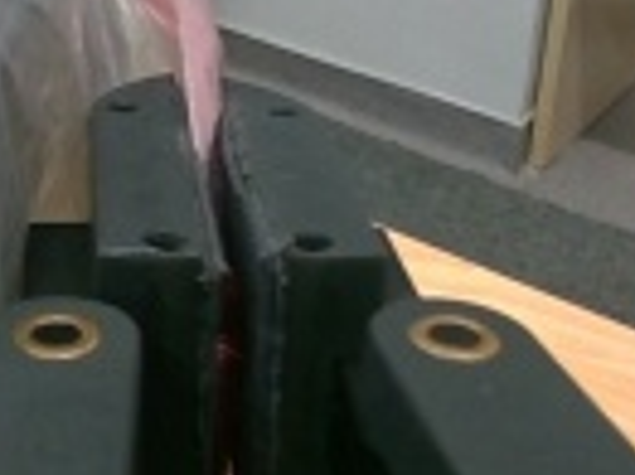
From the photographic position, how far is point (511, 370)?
0.071 meters

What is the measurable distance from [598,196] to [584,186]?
30 mm

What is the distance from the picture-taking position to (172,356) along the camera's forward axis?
0.082 meters

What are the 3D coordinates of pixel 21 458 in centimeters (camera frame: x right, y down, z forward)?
(-1.6, 1.2, 5.8)

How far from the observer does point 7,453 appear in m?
0.058

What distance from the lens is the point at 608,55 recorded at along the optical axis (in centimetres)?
177.6

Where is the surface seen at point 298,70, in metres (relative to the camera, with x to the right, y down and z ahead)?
(-0.037, -0.290, 1.836)

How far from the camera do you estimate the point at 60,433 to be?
0.060 metres

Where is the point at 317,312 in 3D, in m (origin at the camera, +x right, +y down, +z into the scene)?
(0.000, 0.005, 0.081)

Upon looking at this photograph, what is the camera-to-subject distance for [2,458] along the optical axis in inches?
2.28

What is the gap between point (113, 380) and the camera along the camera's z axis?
0.212ft

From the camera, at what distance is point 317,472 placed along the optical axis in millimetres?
86

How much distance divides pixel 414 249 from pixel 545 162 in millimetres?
1236

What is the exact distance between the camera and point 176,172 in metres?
0.091
